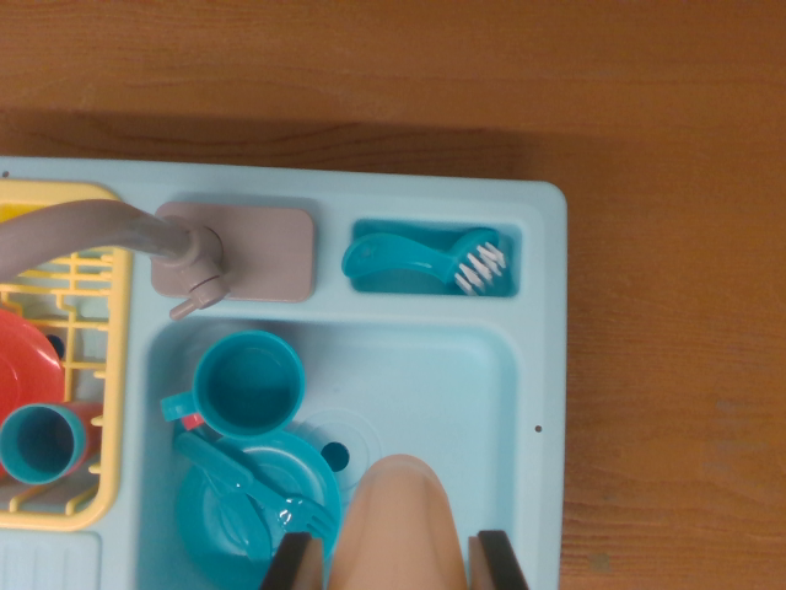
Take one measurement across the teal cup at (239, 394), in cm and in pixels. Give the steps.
Real span ~ 5.9 cm
Edge pixels: (211, 427), (286, 342)
Apparent span = sqrt((286 - 211)**2 + (427 - 342)**2) = 113 px
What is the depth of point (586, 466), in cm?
50.1
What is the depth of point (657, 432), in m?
0.501
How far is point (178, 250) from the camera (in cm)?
33.8
